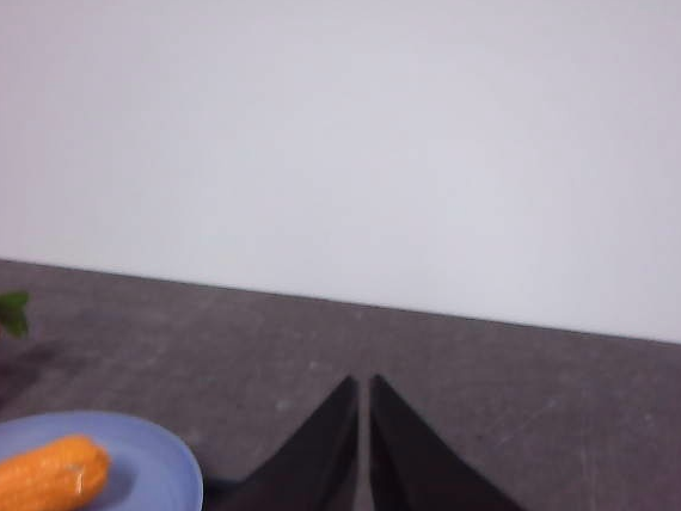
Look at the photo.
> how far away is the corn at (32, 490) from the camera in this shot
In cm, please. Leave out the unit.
33.2
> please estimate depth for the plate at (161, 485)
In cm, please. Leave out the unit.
39.0
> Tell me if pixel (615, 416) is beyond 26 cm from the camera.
yep
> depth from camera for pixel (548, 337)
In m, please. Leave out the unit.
0.730
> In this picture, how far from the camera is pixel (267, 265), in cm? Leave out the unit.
78.0
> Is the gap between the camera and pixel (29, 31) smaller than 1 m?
yep
